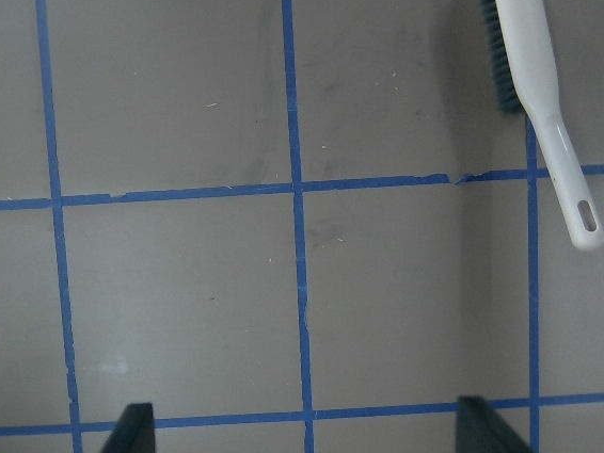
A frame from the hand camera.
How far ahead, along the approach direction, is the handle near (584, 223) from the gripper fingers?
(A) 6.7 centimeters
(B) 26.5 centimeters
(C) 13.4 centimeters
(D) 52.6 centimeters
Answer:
(B) 26.5 centimeters
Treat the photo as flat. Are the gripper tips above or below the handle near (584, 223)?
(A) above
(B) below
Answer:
(B) below
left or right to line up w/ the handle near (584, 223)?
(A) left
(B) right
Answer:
(B) right
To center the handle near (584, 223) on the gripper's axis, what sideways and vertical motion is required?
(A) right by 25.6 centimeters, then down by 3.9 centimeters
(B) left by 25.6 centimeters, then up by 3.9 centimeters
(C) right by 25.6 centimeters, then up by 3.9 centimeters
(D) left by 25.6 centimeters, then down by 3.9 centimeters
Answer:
(C) right by 25.6 centimeters, then up by 3.9 centimeters
